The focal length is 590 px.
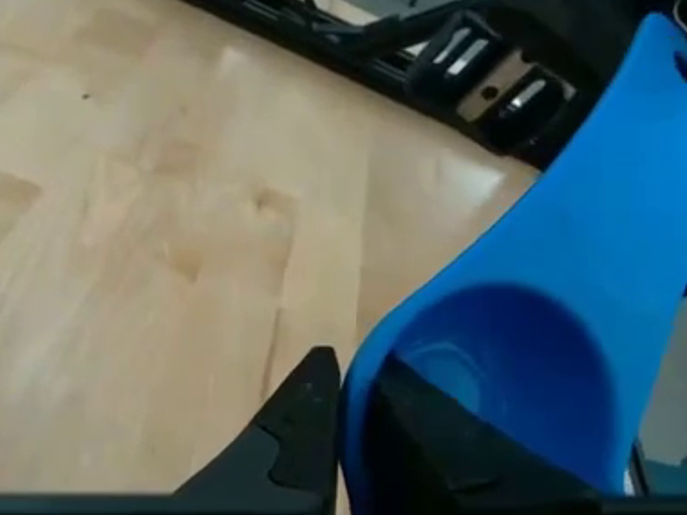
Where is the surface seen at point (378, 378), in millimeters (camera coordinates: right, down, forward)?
(5, 19, 90)

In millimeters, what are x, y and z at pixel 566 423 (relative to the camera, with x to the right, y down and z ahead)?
(42, 31, 113)

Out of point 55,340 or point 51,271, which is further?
point 51,271

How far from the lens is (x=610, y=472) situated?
0.113 metres

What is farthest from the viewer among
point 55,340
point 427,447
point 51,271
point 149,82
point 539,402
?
point 149,82

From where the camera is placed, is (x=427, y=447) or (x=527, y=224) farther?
(x=527, y=224)

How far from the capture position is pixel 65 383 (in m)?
0.238

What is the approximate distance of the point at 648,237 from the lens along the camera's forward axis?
0.431 ft

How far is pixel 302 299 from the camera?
1.105 ft

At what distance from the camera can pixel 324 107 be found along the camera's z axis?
50.1 centimetres

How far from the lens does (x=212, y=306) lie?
0.991 feet

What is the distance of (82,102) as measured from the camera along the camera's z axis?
1.196 feet

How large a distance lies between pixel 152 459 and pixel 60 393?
0.048 metres

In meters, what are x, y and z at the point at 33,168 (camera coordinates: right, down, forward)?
(-0.171, -0.049, 0.309)

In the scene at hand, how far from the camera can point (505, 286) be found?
108 millimetres

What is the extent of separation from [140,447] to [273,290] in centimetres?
12.2

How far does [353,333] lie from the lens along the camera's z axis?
0.336 metres

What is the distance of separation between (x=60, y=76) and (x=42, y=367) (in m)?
0.220

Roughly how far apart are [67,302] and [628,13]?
0.821 ft

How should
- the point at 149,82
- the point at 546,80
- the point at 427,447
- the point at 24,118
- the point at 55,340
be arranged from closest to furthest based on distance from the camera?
the point at 427,447, the point at 546,80, the point at 55,340, the point at 24,118, the point at 149,82

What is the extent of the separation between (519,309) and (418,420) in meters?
0.044

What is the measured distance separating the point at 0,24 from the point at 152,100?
11.2 centimetres

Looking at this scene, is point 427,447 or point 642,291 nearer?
point 427,447
